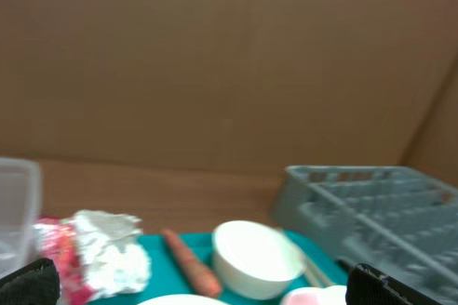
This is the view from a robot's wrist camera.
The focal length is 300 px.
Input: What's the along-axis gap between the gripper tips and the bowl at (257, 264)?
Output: Something like 239 mm.
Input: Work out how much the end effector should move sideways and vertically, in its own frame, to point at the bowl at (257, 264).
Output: It's 73 mm to the right and 225 mm down.
